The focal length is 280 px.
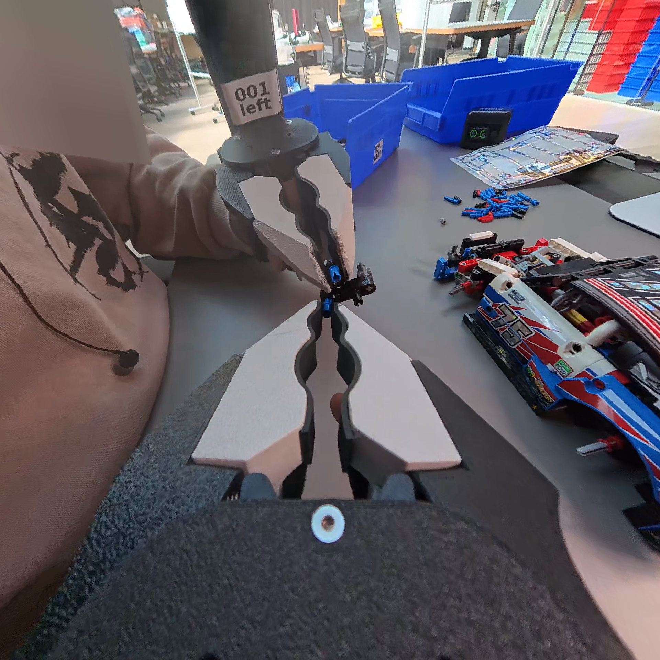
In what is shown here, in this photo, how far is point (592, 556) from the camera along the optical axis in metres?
0.14

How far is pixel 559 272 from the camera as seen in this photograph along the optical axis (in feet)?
0.68

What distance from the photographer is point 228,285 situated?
1.027 feet

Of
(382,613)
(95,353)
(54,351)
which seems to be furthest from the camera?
(95,353)

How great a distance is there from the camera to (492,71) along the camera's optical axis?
2.219ft

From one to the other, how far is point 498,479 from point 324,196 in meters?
0.16

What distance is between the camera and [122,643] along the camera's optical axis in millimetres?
38

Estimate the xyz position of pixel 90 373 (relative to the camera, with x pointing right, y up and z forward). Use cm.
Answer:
(-16.3, -3.0, 18.9)

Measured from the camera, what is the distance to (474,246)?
0.31 metres

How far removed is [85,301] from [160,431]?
199mm

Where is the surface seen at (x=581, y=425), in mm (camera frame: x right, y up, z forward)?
(165, -63, 182)

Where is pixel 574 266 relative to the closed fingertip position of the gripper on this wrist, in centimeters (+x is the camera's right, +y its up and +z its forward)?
(18.5, 3.4, 5.8)

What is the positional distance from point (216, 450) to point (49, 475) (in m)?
0.16

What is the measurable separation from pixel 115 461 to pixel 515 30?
4.07 meters

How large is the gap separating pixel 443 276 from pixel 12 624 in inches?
14.81

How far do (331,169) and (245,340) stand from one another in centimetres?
15.8

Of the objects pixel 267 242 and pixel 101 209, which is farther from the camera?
pixel 101 209

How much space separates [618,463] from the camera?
6.50 inches

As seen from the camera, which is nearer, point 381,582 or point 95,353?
point 381,582

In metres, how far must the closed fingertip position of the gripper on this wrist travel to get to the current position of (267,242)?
0.05

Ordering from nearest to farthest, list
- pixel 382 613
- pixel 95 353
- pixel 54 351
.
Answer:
1. pixel 382 613
2. pixel 54 351
3. pixel 95 353

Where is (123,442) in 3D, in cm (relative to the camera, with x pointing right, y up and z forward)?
(-13.8, -7.5, 18.5)

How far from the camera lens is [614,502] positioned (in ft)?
0.50

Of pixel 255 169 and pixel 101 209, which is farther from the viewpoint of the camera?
pixel 101 209

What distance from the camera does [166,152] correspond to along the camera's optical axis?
1.058 feet

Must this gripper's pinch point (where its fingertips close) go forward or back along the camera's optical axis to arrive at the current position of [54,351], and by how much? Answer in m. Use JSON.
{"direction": "forward", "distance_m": 0.022}

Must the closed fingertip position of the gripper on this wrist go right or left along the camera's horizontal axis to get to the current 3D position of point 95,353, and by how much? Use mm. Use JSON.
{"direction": "left", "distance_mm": 168}
